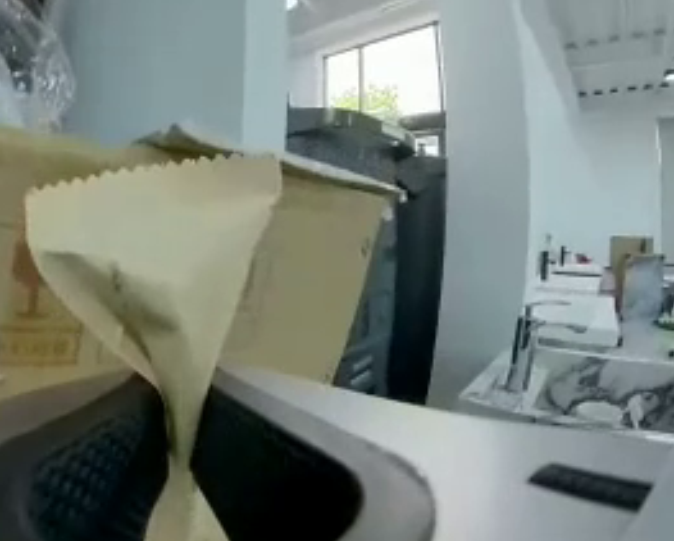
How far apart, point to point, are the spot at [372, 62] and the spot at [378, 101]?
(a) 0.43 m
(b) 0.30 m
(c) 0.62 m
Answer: (a) 0.43 m
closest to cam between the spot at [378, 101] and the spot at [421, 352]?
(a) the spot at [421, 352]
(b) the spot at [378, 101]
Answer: (a) the spot at [421, 352]
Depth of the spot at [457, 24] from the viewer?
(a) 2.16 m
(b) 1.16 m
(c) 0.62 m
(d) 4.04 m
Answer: (b) 1.16 m
